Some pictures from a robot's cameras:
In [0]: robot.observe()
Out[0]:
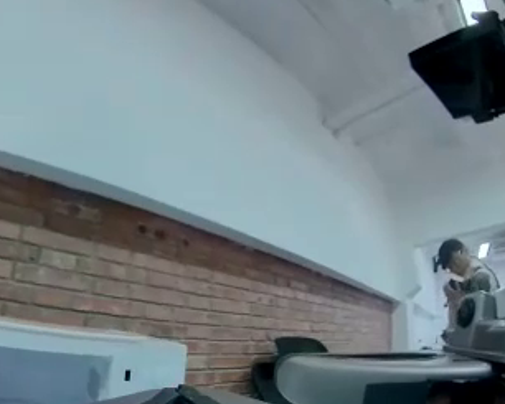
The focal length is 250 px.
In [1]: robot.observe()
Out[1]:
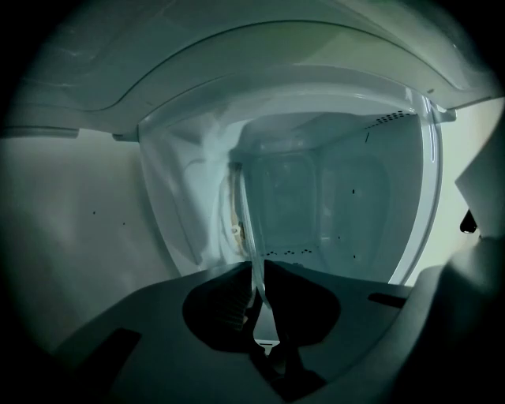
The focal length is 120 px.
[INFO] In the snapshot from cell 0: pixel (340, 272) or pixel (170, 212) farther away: Pixel (340, 272)
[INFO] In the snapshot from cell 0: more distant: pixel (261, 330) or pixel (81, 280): Pixel (261, 330)
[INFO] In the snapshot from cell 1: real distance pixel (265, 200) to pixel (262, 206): 1.6 cm
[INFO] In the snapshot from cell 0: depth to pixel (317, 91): 245.2 cm
